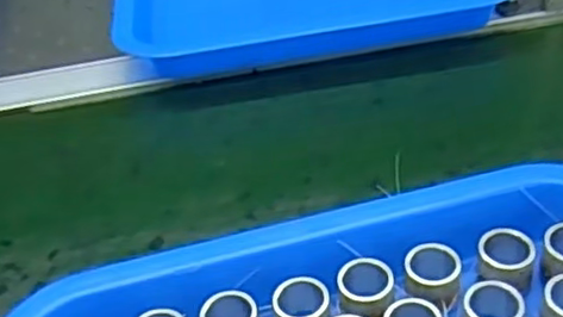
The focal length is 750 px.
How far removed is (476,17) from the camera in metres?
0.54

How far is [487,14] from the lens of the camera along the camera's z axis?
1.784 feet

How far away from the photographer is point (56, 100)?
1.773 ft

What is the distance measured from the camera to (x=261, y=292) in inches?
13.32

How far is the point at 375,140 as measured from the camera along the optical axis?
1.526 feet

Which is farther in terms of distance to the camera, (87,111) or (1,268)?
(87,111)

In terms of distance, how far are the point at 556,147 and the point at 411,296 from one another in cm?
17.1

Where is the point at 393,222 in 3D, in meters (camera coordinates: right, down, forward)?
(0.052, 0.030, 0.348)

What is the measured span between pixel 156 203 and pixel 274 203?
0.07 m

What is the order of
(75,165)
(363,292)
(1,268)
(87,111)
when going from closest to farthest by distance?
(363,292) → (1,268) → (75,165) → (87,111)

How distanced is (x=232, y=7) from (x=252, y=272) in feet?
1.15

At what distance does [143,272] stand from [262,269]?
53mm

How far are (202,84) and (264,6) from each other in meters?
0.14

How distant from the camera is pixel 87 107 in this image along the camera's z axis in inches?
20.83

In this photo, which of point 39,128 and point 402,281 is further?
point 39,128

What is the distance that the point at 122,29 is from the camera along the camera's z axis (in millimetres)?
530

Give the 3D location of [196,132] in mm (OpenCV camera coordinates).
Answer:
(-55, -17, 490)

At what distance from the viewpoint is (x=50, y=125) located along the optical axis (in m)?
0.52

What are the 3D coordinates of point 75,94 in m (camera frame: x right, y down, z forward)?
(-0.149, -0.046, 0.545)

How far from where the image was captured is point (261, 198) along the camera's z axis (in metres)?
0.43

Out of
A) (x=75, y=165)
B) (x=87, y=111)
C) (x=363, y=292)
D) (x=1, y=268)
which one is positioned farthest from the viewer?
(x=87, y=111)

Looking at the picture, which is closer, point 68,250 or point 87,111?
point 68,250

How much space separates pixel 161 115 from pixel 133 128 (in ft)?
0.07
